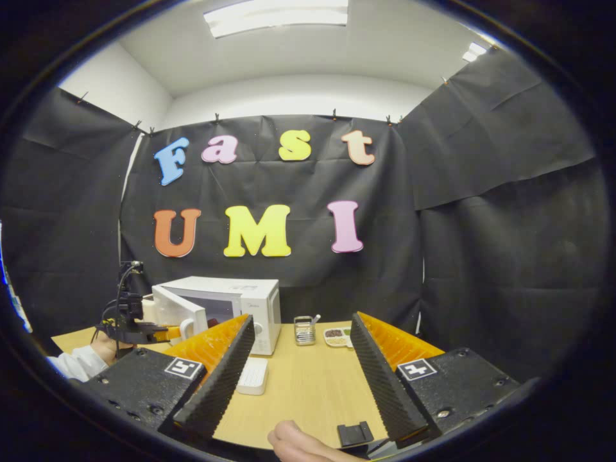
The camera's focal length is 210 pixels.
Guess how far the small metal holder near <305, 329> is from the lens. No need to be exact.
Approximately 73 centimeters.

What's the depth to the empty white tray near <252, 376>? No need to be exact.
Approximately 38 centimeters.

What's the distance from my viewpoint to the dish near <337, 334>? No need to be exact.
Approximately 71 centimeters.

Estimate how far from the lens pixel <409, 175> is. No need to be exact.
Approximately 107 centimeters.

Report the depth value at pixel <255, 178>. No need to be exact.
Approximately 112 centimeters.

What's the distance to pixel <465, 290> from the camera position? No need to be exact.
Approximately 66 centimeters.

Give me the direct distance from pixel <409, 175> to the small metal holder near <305, 329>. No need to be exact.
Approximately 107 centimeters.

